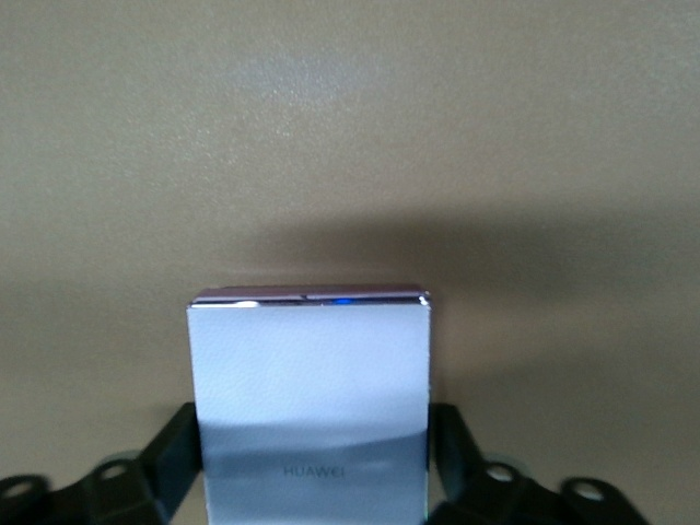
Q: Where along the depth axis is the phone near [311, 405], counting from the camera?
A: roughly 5.0 in
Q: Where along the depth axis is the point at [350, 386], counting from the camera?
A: roughly 5.0 in
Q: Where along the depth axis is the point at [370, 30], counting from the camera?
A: roughly 5.1 in
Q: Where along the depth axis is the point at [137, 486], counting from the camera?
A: roughly 4.1 in
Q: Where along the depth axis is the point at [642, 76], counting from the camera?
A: roughly 5.0 in
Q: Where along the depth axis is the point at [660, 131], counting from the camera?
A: roughly 5.0 in
